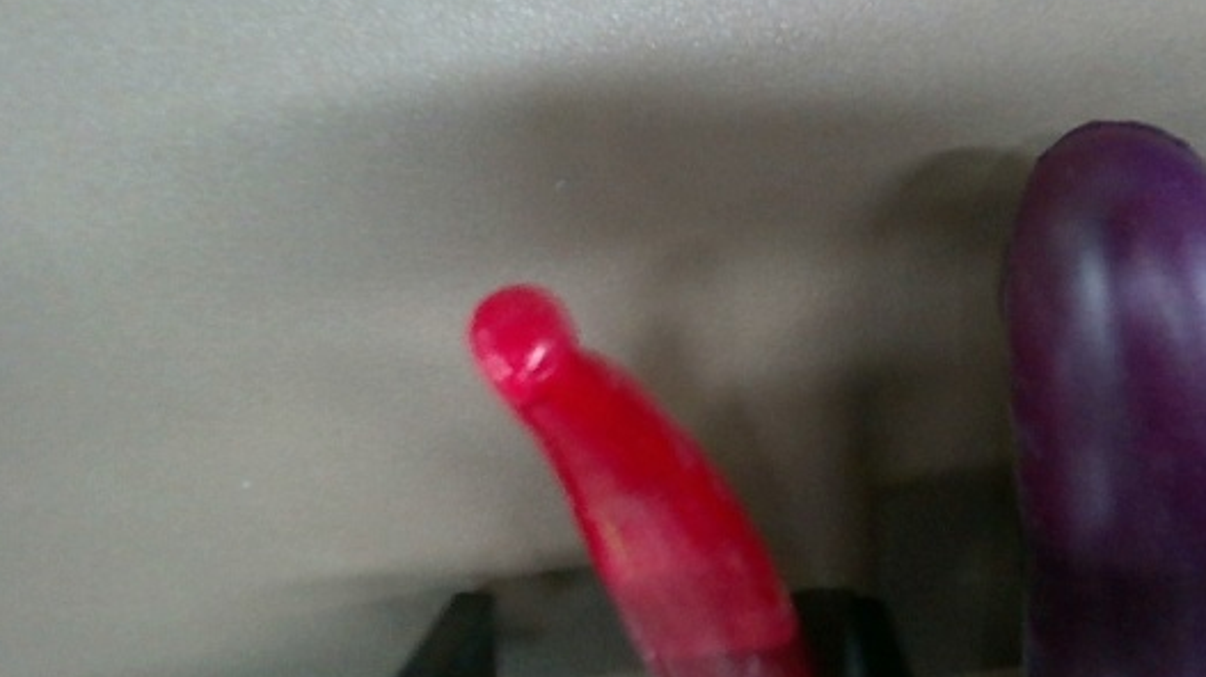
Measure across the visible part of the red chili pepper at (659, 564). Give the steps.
Physical span ~ 2.2 cm
Opposite edges: (608, 591), (748, 519)
Apparent span = sqrt((748 - 608)**2 + (591 - 519)**2) = 157 px
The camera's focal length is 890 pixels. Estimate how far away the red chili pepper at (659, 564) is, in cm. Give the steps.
Depth = focal length * physical span / apparent span = 890 * 2.2 / 157 = 12.5 cm
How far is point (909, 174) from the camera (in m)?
0.134
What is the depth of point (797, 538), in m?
0.151
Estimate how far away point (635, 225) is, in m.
0.135
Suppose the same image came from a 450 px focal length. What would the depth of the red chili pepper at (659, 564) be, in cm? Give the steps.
Depth = focal length * physical span / apparent span = 450 * 2.2 / 157 = 6.3 cm
